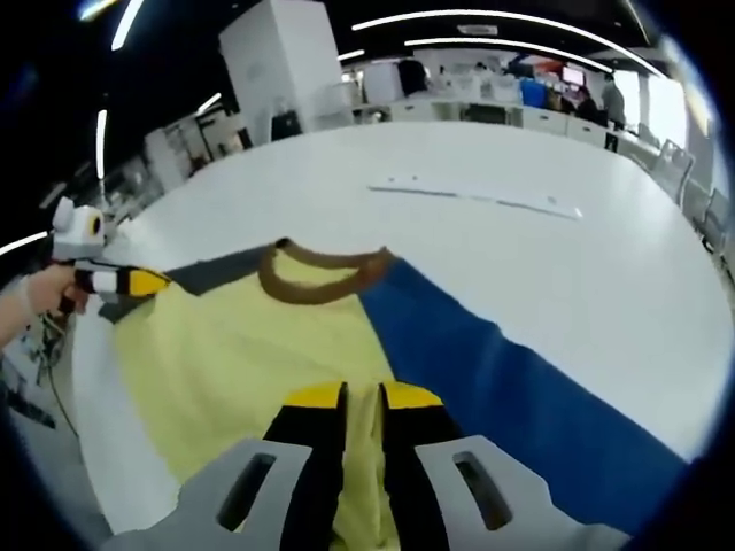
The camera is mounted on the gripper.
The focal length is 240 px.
### the depth at the surface at (318, 217)? Use a full sentence.
Measured from the camera, the surface at (318, 217) is 30 centimeters away.

### the depth at the surface at (391, 351)? Use a full sentence.
Measured from the camera, the surface at (391, 351) is 15 centimeters away.

### the depth at the surface at (508, 363)? Use a full sentence.
Measured from the camera, the surface at (508, 363) is 12 centimeters away.

